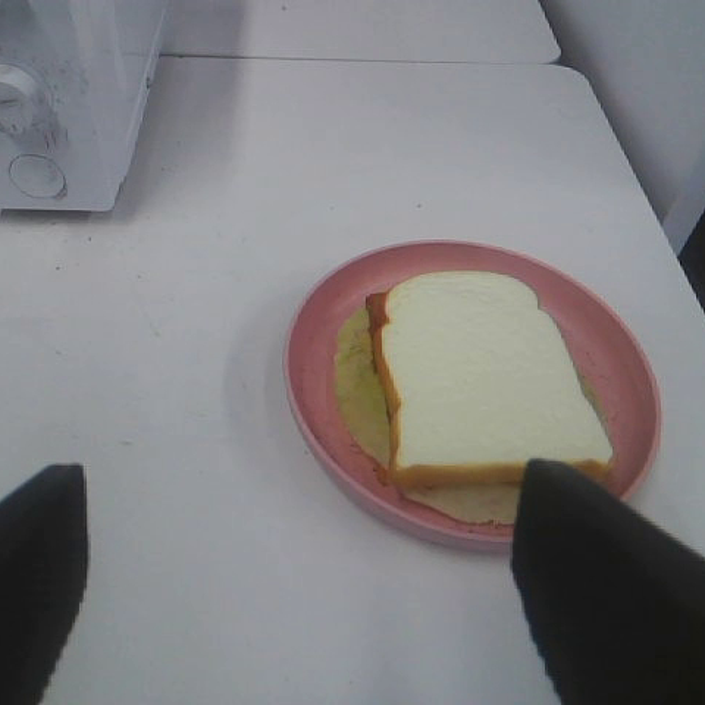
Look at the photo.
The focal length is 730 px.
- Lateral shift needed to align the end effector with the whole sandwich at pixel (486, 381) in mm? Roughly is fine.
- right 103 millimetres
- Determine the axial distance between the fingertips and the whole sandwich at pixel (486, 381). [mm] Roughly is fine.
- 248 millimetres
